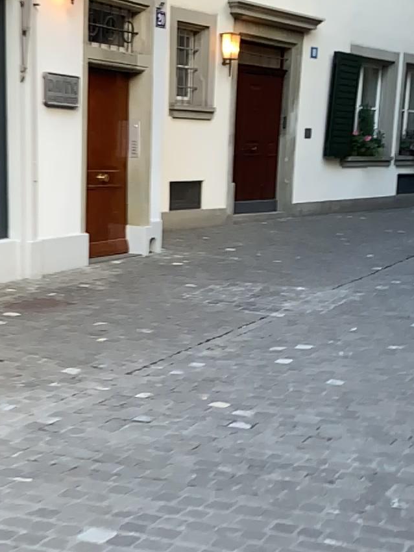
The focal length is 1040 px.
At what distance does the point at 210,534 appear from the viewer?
3.39 meters

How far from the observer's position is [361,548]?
3270mm

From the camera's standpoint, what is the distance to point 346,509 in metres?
3.62

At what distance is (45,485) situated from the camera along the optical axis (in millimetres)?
3856
